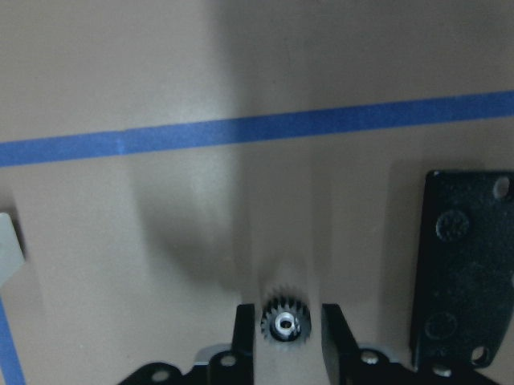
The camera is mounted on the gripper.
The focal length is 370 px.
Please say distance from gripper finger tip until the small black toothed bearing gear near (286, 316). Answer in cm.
0.5 centimeters.
